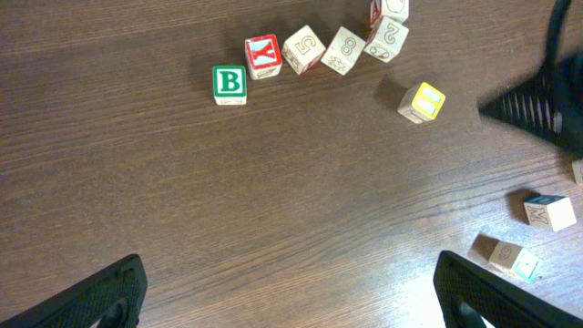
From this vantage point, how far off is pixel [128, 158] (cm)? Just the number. 28.7
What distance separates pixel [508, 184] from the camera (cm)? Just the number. 35.3
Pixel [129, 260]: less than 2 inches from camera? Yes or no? no
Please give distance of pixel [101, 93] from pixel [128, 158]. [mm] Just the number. 69
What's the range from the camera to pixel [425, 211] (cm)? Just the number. 33.5
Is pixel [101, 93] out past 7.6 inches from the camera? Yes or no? yes
